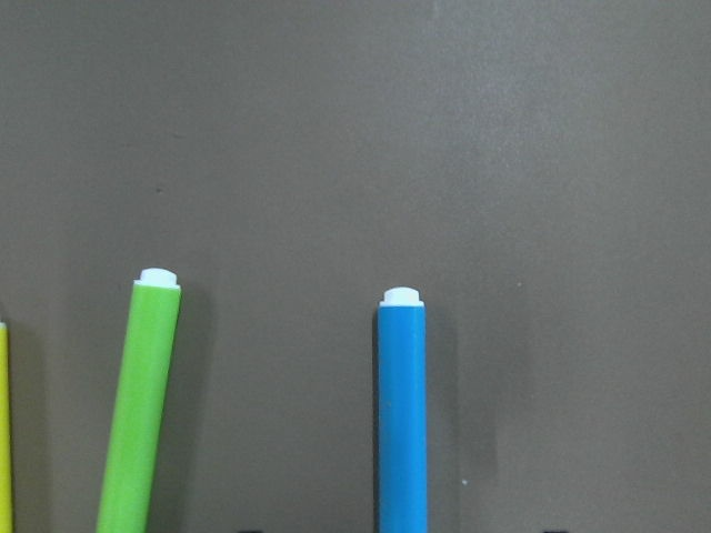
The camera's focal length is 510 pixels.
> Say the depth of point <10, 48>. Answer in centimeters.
I'd say 19 centimeters.
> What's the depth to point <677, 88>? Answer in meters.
About 0.19 meters from the camera.
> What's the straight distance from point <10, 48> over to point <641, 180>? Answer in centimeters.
About 24 centimeters.
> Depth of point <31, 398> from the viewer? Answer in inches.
About 7 inches from the camera.
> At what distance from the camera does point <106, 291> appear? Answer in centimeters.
18 centimeters from the camera.
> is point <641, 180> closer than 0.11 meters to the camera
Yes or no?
no
